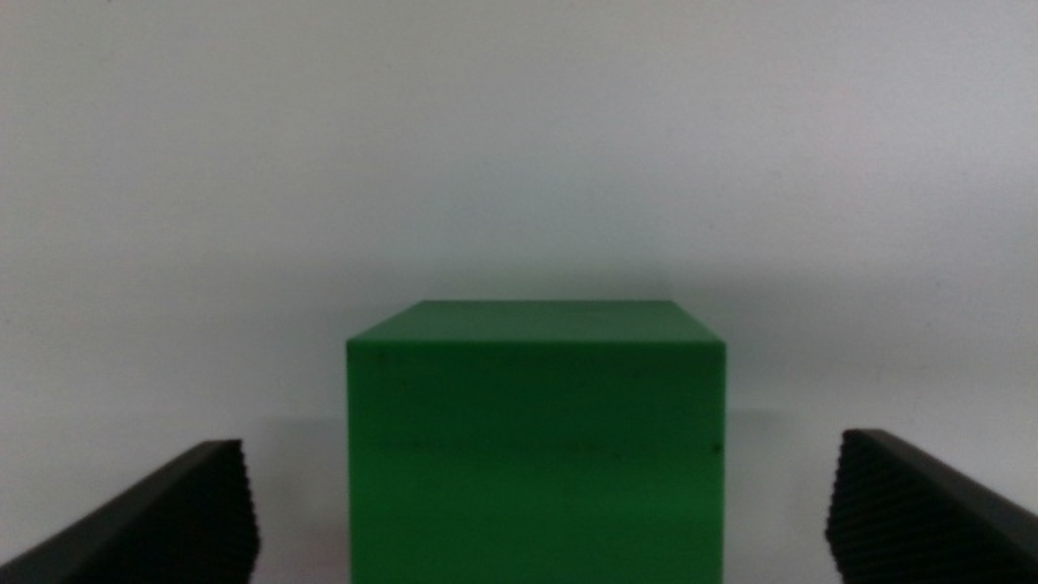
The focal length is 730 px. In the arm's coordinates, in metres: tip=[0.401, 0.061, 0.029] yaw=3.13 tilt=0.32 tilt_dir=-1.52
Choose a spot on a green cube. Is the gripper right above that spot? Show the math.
Green cube: at (536, 438)
Going straight down, the gripper lands at: (554, 493)
Gap right in the picture ≈ -0.003 m
Gap up in the picture ≈ 0.014 m
Picture right, in the arm's axes = (cos(yaw), sin(yaw)) = (cos(3.13), sin(3.13)) = (-1.000, 0.012)
Picture up, in the arm's axes = (-sin(yaw), cos(yaw)) = (-0.012, -1.000)
Move = gap right × picture right + gap up × picture up = -0.003 × (-1.000, 0.012) + 0.014 × (-0.012, -1.000) = (0.003, -0.014) m
New position = tip + move = (0.401, 0.061) + (0.003, -0.014) = (0.404, 0.047) m
Distance to move = √(0.003² + (-0.014)²) = 0.014 m
Lined up (within 0.02 m)? 0.014 < 0.02, so yes
